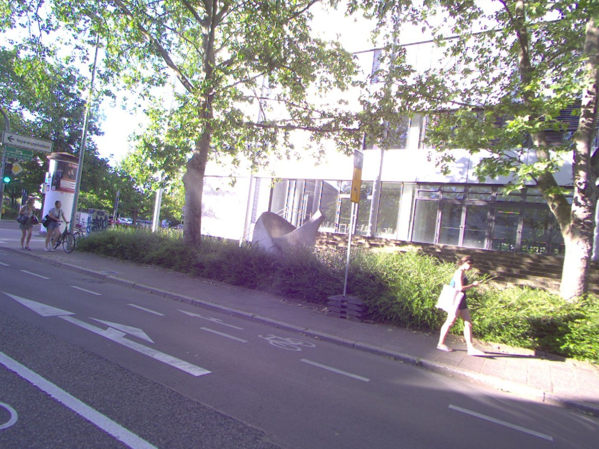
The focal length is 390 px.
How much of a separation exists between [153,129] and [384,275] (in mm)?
12271

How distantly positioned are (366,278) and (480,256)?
28.0 feet

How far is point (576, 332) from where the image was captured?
6.78 meters

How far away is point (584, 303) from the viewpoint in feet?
23.4

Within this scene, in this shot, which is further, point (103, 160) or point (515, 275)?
point (103, 160)

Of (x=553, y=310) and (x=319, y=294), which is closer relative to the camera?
(x=553, y=310)

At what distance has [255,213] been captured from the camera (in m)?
26.6

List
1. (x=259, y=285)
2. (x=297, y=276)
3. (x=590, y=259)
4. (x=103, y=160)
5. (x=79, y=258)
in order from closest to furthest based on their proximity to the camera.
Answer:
(x=590, y=259) → (x=297, y=276) → (x=259, y=285) → (x=79, y=258) → (x=103, y=160)

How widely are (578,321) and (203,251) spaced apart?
9137 millimetres

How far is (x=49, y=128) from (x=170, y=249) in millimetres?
32119

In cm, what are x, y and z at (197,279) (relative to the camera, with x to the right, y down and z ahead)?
(-298, 154, 1124)

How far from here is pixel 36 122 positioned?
115ft

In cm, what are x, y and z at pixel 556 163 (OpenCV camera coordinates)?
(444, -101, 699)

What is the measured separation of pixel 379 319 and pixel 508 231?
1909 inches

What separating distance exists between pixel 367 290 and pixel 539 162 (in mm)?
3983

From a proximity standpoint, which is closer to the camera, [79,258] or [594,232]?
[594,232]

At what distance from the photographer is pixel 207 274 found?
36.9 ft

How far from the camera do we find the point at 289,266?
9685mm

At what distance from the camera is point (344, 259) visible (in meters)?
9.77

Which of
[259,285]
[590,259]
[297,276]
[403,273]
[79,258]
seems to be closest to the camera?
[590,259]

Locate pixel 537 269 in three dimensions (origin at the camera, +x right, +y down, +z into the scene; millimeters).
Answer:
(8219, 1516, 13851)

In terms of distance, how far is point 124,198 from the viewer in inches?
1959

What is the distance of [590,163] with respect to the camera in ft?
23.9
